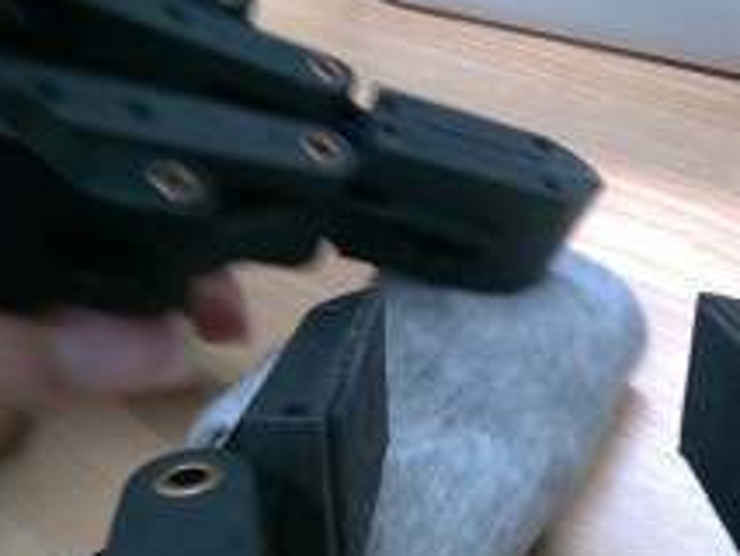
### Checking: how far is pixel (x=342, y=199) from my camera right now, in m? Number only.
0.108

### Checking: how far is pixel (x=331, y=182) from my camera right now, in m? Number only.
0.103

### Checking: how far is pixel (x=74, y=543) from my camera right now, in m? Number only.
0.155

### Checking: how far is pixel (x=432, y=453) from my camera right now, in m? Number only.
0.094

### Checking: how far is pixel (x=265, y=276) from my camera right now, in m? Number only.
0.190

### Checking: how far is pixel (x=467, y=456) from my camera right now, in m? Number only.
0.094

